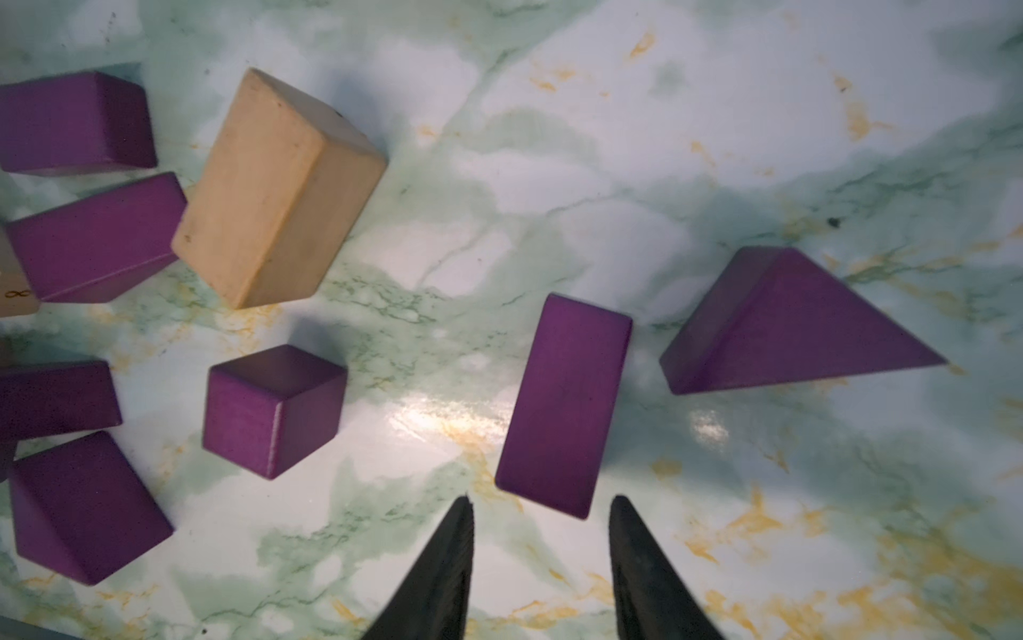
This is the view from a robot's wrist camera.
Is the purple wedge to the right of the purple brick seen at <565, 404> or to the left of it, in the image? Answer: Right.
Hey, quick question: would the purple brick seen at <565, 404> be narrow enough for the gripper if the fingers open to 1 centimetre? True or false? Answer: False.
